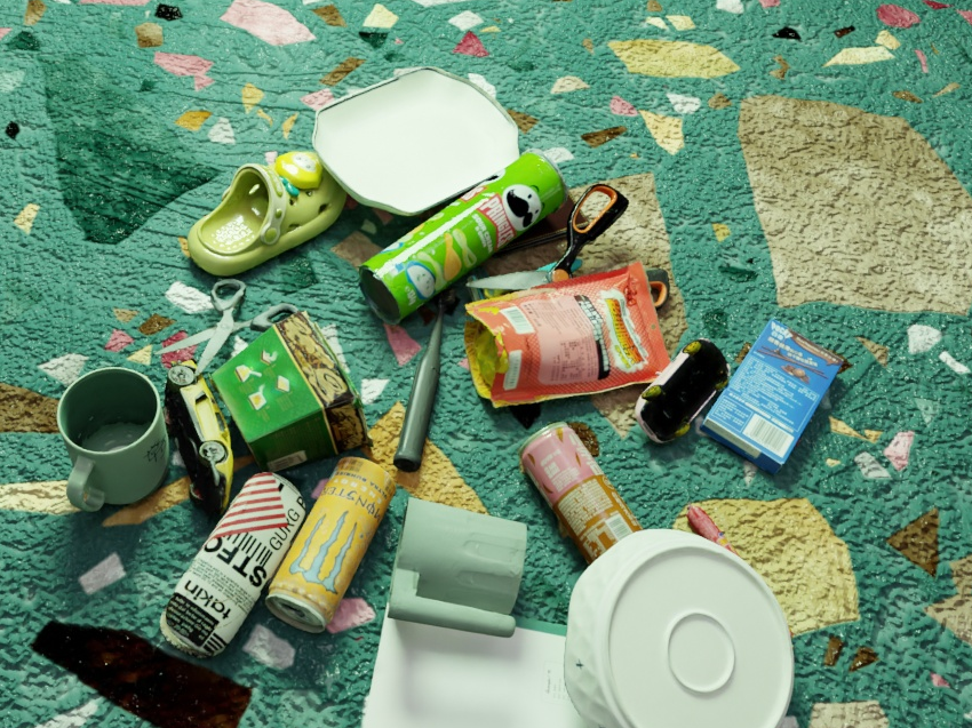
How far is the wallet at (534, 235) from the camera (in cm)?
115.8
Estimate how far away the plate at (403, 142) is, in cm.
114.8
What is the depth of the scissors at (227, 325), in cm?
99.5
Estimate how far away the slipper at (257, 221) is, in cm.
108.2
